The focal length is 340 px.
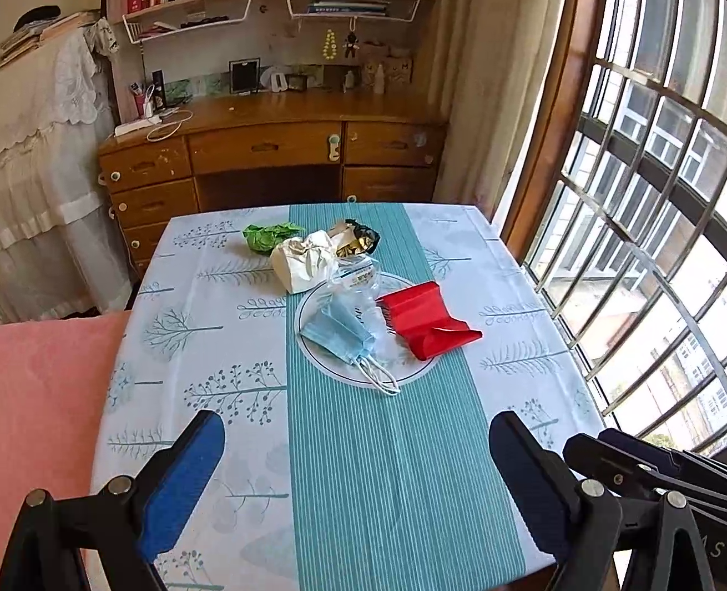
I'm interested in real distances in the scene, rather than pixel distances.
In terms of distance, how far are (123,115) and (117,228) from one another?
0.466 metres

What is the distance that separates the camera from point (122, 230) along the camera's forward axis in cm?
103.4

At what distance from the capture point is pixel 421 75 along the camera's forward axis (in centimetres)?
116.5

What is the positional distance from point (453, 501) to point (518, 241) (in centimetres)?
96.6

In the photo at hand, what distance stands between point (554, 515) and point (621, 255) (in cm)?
88.4

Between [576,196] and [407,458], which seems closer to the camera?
[407,458]

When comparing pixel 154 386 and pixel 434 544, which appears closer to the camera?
pixel 434 544

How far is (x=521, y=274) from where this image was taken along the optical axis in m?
0.576

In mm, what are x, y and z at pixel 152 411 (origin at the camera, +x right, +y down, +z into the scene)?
(-253, 135, 335)

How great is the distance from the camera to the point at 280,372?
1.299 feet

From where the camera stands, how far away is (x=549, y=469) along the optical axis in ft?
0.239

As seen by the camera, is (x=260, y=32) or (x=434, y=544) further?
(x=260, y=32)

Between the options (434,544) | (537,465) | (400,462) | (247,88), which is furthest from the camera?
(247,88)

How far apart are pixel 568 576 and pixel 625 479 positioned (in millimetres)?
101

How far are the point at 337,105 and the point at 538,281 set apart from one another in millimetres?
908

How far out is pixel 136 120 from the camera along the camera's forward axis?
36.18 inches

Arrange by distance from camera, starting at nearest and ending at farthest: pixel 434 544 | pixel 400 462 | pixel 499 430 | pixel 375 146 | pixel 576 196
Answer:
1. pixel 499 430
2. pixel 434 544
3. pixel 400 462
4. pixel 576 196
5. pixel 375 146

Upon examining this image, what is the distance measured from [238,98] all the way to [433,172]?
0.819m

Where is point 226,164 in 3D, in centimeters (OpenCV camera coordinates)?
(-43.5, -43.0, 98.4)

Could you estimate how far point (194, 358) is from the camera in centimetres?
39.5

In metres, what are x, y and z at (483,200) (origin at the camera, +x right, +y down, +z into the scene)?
(0.338, -0.271, 0.903)

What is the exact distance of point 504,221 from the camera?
0.977 m

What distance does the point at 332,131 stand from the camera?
0.984 metres
